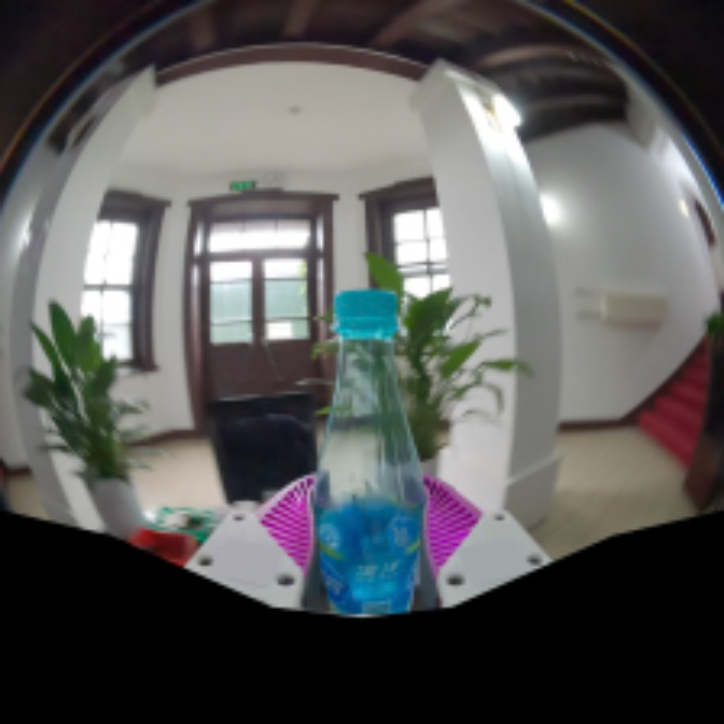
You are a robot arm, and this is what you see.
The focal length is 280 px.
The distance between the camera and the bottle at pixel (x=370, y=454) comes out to 0.10 m.
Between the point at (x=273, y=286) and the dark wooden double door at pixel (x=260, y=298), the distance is 0.24 m.
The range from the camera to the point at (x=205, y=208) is 2.78 m.
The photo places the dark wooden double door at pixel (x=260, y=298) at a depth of 3.42 m.
